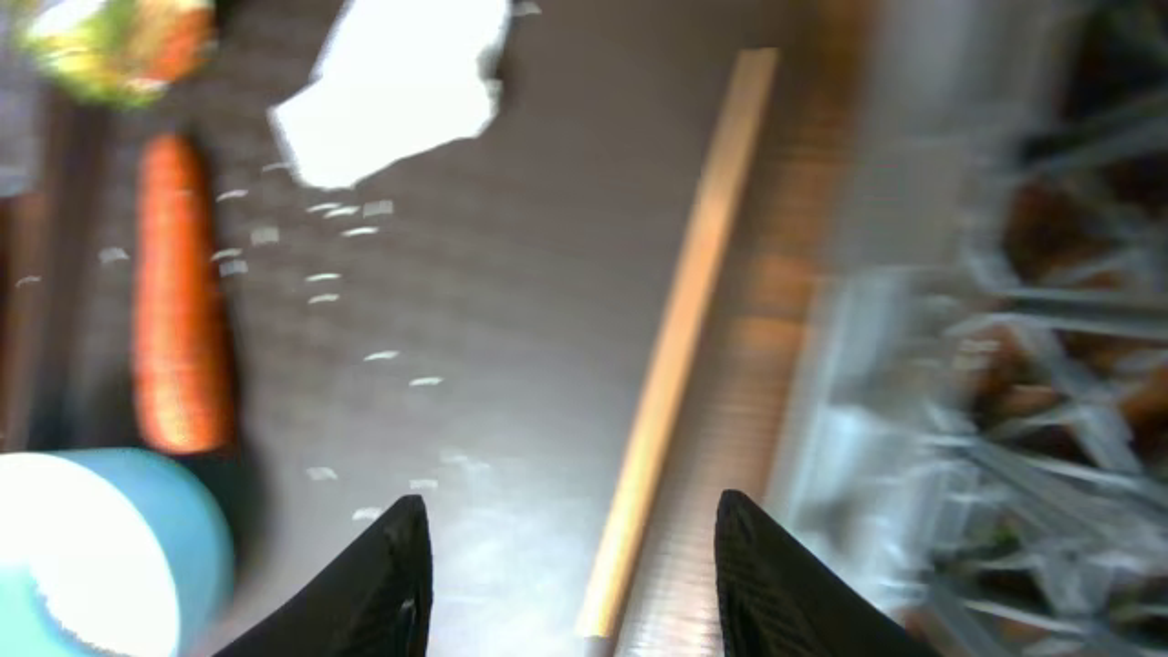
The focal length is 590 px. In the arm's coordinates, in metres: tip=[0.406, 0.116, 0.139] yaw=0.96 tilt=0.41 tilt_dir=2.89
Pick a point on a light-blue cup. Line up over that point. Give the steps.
Light-blue cup: at (75, 493)
Spot straight below the gripper: (633, 395)
Error right in the picture ≈ -0.226 m
Error up in the picture ≈ -0.043 m
Picture right, in the arm's axes = (cos(yaw), sin(yaw)) = (cos(0.96), sin(0.96)) = (0.574, 0.819)
Picture up, in the arm's axes = (-sin(yaw), cos(yaw)) = (-0.819, 0.574)
Move = error right × picture right + error up × picture up = -0.226 × (0.574, 0.819) + (-0.043) × (-0.819, 0.574) = (-0.095, -0.210) m
New position = tip + move = (0.406, 0.116) + (-0.095, -0.210) = (0.311, -0.094) m
Distance to move = √((-0.095)² + (-0.210)²) = 0.230 m
Already lined up (within 0.02 m)? 0.230 ≥ 0.02, so no
